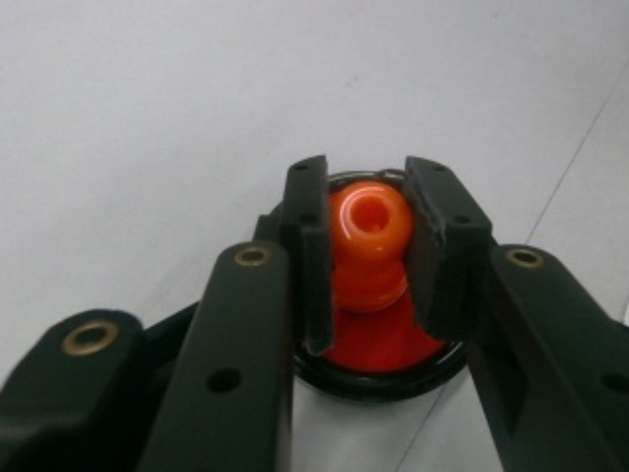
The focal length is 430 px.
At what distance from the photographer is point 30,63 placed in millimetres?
173

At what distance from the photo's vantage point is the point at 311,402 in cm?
11.1

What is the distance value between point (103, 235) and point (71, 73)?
79 mm

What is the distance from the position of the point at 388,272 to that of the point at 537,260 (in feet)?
0.118

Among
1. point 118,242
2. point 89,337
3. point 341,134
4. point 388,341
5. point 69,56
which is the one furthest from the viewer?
point 69,56

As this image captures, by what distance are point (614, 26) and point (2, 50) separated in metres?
0.266

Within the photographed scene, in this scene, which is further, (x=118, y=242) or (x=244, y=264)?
(x=118, y=242)

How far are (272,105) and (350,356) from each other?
0.102 meters

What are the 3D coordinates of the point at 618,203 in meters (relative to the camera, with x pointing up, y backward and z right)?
(0.011, -0.141, 0.105)

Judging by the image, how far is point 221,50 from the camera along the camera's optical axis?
0.178 meters

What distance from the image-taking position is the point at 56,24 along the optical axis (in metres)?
0.185

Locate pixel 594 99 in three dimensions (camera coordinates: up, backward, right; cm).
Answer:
(5.5, -16.6, 11.3)

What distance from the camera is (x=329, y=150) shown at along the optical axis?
15.2cm

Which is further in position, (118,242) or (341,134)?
(341,134)

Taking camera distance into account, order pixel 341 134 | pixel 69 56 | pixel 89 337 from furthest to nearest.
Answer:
1. pixel 69 56
2. pixel 341 134
3. pixel 89 337

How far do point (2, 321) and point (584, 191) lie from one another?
0.186 metres

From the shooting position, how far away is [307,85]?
168mm

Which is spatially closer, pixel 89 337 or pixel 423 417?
pixel 89 337

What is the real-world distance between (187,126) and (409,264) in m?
0.102

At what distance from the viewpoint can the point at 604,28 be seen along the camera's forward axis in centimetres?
18.8

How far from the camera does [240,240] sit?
13.4 cm

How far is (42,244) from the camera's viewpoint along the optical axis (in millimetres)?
133

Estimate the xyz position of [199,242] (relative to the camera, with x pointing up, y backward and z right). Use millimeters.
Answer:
(-2, -133, -35)
